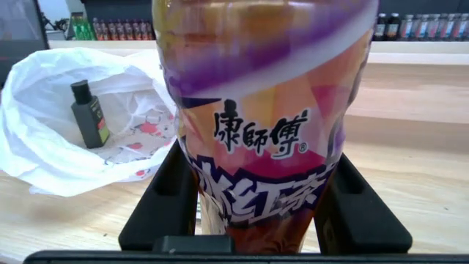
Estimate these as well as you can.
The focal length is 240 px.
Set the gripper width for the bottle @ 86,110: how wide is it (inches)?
around 2.2 inches

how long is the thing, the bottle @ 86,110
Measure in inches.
around 5.2 inches

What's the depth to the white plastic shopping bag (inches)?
around 12.8 inches

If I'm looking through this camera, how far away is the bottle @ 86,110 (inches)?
around 17.5 inches

